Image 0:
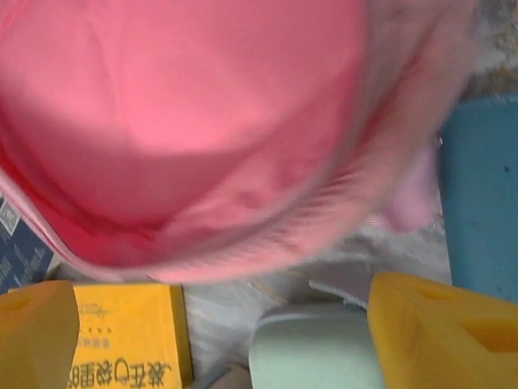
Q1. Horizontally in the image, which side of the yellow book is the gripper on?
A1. right

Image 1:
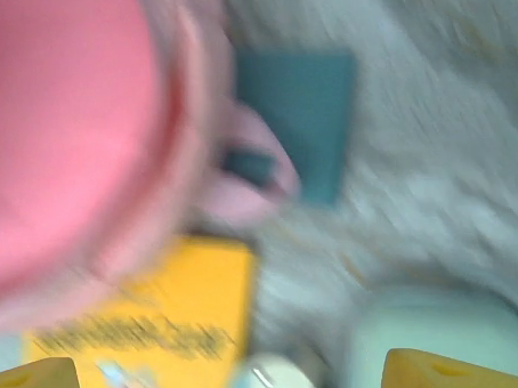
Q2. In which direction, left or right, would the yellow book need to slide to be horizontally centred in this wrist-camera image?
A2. right

